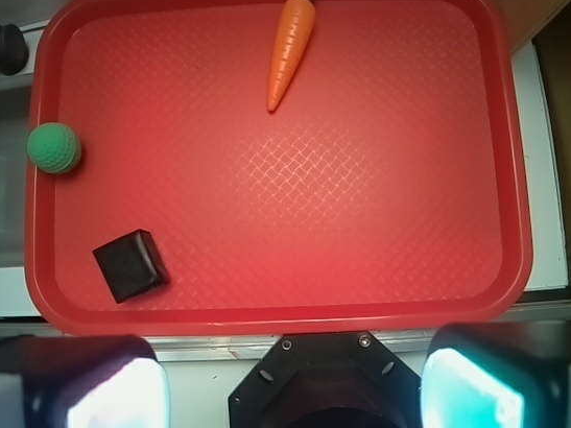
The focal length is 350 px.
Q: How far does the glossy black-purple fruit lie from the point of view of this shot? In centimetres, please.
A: There isn't a glossy black-purple fruit in this view.
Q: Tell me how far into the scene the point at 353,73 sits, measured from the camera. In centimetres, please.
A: 29.8 cm.
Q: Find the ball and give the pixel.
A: 54,148
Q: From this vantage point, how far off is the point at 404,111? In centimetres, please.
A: 29.4 cm.
